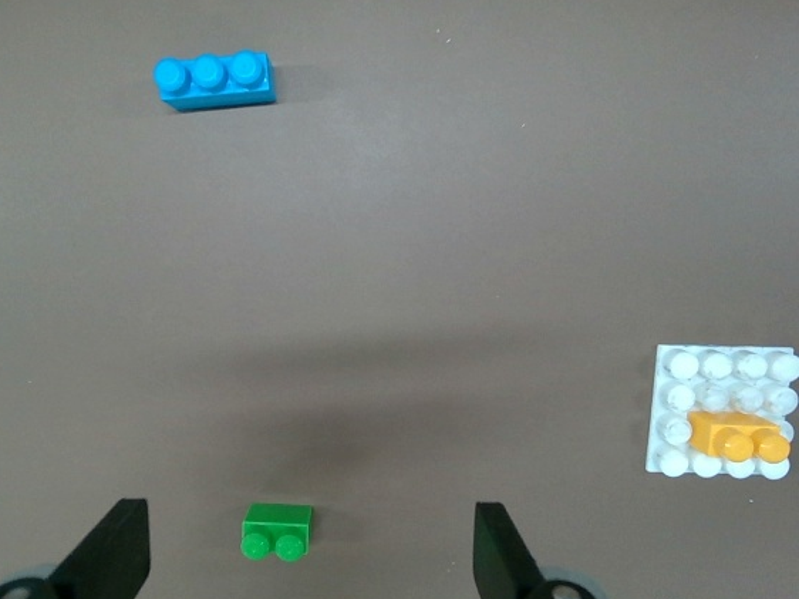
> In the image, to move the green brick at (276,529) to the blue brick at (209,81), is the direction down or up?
up
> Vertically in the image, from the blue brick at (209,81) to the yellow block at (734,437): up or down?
down
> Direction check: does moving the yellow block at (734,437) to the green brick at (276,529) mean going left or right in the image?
left
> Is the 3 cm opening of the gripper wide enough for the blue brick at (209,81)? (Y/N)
N
